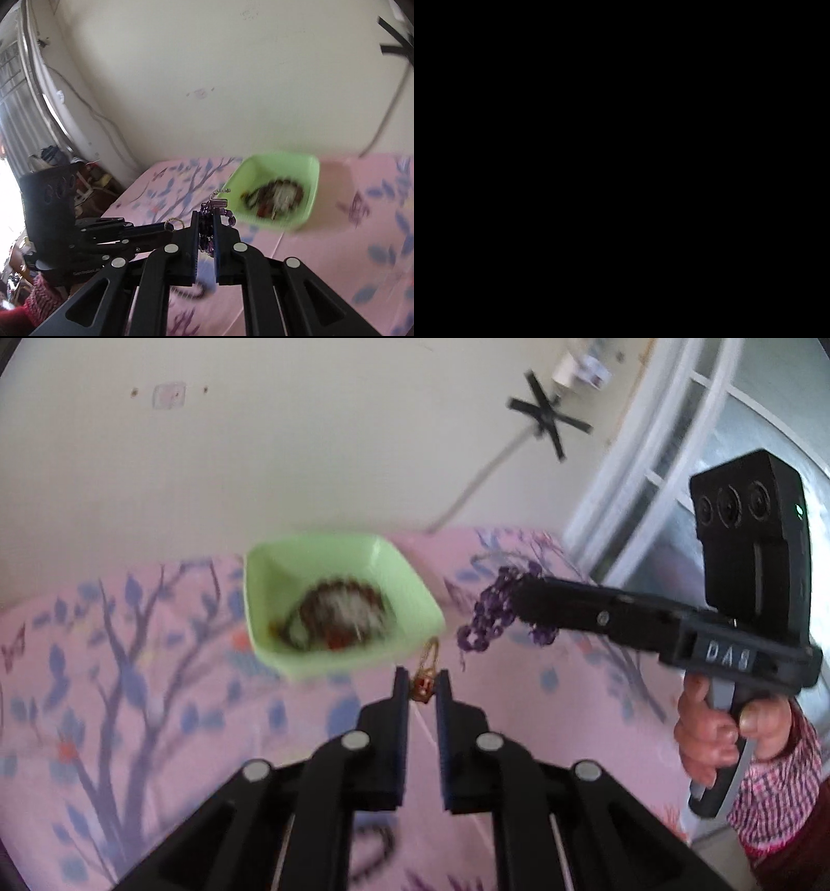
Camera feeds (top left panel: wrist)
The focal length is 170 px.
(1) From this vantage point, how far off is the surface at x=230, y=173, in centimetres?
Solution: approx. 45.1 centimetres
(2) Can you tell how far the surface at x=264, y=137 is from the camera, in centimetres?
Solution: approx. 38.6 centimetres
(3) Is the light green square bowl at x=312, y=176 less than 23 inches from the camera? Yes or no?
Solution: yes
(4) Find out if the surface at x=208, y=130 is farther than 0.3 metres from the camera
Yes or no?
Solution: yes
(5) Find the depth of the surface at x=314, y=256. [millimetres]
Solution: approx. 190 millimetres
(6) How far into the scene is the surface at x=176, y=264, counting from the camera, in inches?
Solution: approx. 2.7 inches
